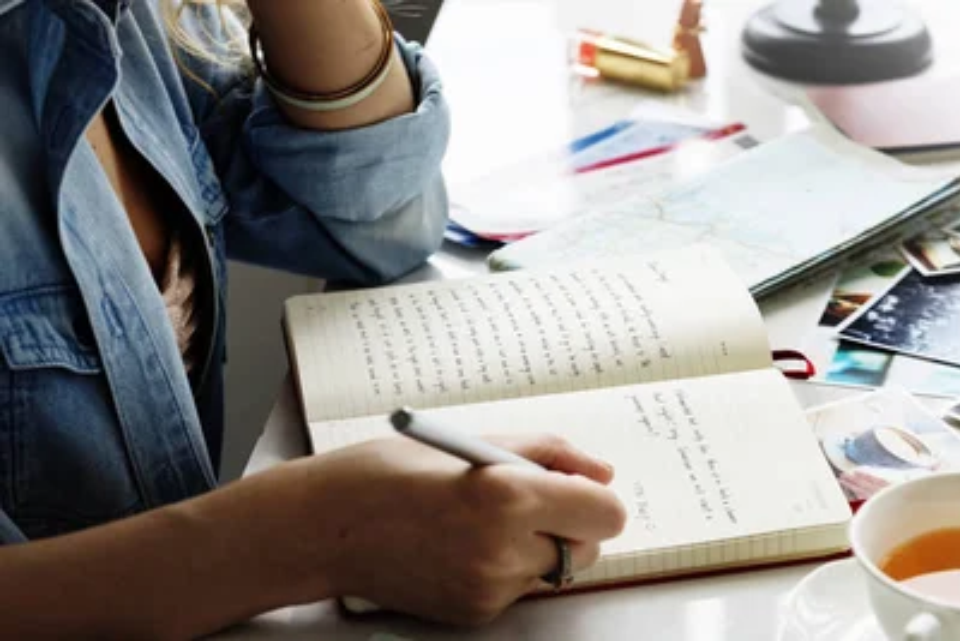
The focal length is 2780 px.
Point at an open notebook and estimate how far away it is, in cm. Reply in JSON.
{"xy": [594, 392], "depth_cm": 123.8}
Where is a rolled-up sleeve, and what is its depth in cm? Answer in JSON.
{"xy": [332, 183], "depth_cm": 137.1}
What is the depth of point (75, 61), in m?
1.214
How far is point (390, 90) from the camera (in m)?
1.380
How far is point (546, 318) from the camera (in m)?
1.290
